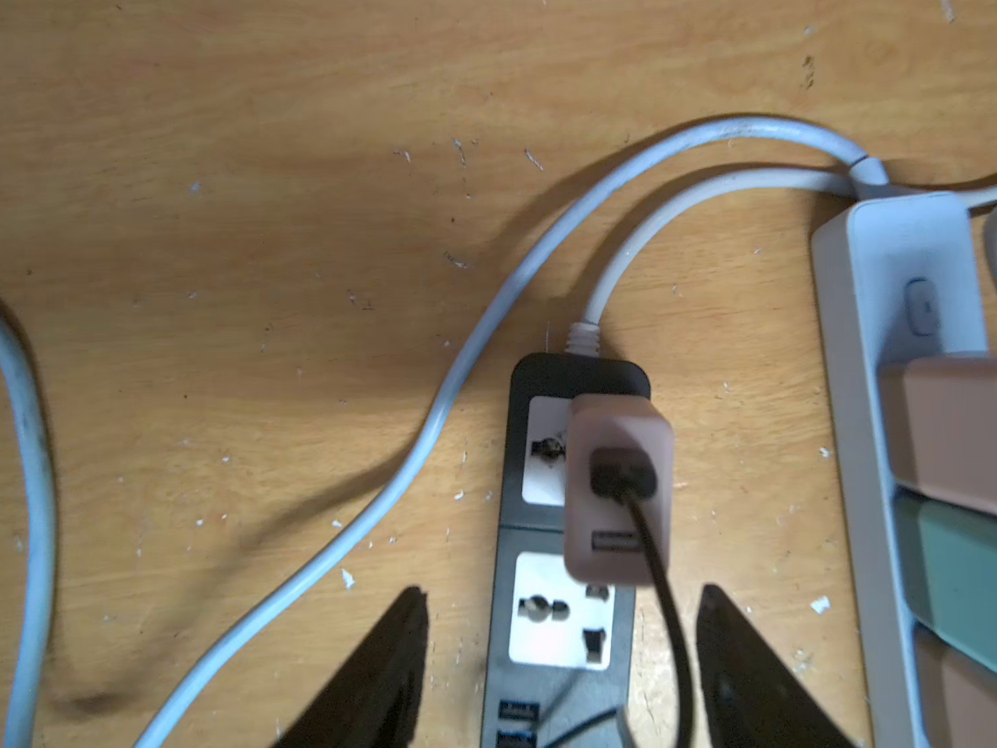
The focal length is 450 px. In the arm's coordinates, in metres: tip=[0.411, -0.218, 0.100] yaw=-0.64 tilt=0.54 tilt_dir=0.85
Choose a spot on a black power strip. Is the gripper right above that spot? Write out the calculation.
Black power strip: at (560, 681)
Spot straight below the gripper: (544, 526)
Offset right in the image ≈ 0.005 m
Offset up in the image ≈ -0.049 m
Image right, in the arm's axes = (cos(yaw), sin(yaw)) = (cos(-0.64), sin(-0.64)) = (0.802, -0.597)
Image up, in the arm's axes = (-sin(yaw), cos(yaw)) = (0.597, 0.802)
Move = offset right × image right + offset up × image up = 0.005 × (0.802, -0.597) + (-0.049) × (0.597, 0.802) = (-0.025, -0.042) m
Target = tip + move = (0.411, -0.218) + (-0.025, -0.042) = (0.386, -0.260) m
Length of the move = √((-0.025)² + (-0.042)²) = 0.049 m
Lined up (within 0.02 m)? 0.049 ≥ 0.02, so no
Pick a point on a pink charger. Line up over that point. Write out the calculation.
Pink charger: at (617, 565)
Spot straight below the gripper: (544, 526)
Offset right in the image ≈ 0.016 m
Offset up in the image ≈ 0.004 m
Image right, in the arm's axes = (cos(yaw), sin(yaw)) = (cos(-0.64), sin(-0.64)) = (0.802, -0.597)
Image up, in the arm's axes = (-sin(yaw), cos(yaw)) = (0.597, 0.802)
Move = offset right × image right + offset up × image up = 0.016 × (0.802, -0.597) + 0.004 × (0.597, 0.802) = (0.015, -0.006) m
Target = tip + move = (0.411, -0.218) + (0.015, -0.006) = (0.426, -0.224) m
Length of the move = √(0.015² + (-0.006)²) = 0.016 m
Lined up already (within 0.02 m)? 0.016 < 0.02, so yes
